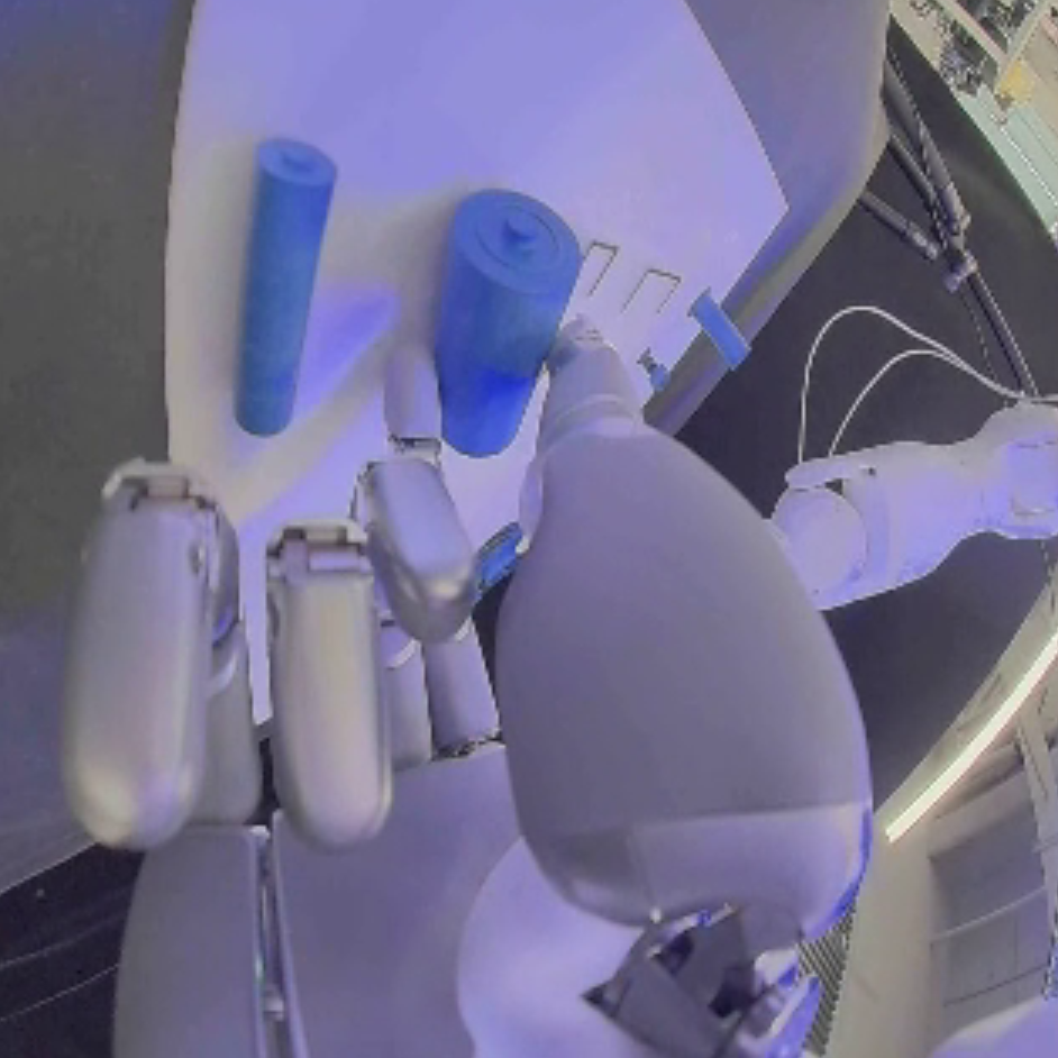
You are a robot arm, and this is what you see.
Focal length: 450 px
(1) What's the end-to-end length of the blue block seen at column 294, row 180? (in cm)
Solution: 4.7 cm
